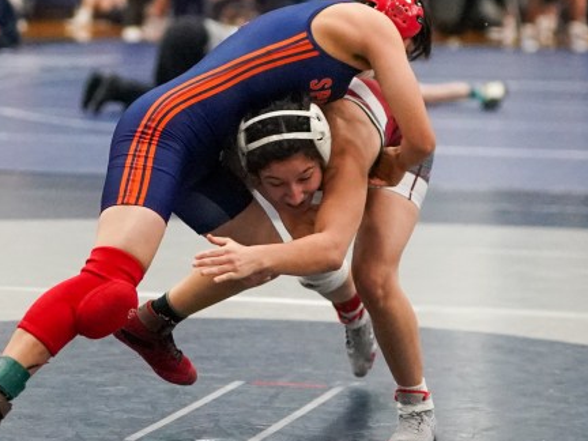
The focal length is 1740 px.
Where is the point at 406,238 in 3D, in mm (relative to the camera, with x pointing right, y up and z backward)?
(265, -43, -4110)

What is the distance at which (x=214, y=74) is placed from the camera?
384cm

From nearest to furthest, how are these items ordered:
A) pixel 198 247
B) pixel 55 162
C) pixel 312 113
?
pixel 312 113, pixel 198 247, pixel 55 162

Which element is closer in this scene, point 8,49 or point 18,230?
point 18,230

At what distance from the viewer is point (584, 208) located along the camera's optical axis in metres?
7.95

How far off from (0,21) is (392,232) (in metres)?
13.4

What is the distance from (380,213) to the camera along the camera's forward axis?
408 centimetres

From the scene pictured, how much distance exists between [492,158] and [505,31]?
30.6 ft

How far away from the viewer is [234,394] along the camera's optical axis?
4466mm

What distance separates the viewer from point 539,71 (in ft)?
49.8

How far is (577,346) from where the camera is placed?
16.9ft

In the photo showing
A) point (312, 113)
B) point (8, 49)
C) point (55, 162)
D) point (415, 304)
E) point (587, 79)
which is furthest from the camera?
point (8, 49)

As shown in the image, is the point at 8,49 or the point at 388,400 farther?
the point at 8,49

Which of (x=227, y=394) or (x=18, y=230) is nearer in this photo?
(x=227, y=394)

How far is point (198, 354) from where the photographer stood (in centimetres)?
494

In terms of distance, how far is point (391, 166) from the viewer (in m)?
3.93

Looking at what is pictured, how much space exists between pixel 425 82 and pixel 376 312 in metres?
9.60

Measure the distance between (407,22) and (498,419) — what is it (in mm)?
1000

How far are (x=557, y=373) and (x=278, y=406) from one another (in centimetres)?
89

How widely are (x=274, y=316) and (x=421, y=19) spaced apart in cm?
168

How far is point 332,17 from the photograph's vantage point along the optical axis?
12.4ft

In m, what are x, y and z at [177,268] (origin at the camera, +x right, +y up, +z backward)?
(-0.42, -0.17, -6.28)

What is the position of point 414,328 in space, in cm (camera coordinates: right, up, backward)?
(28, -25, -409)
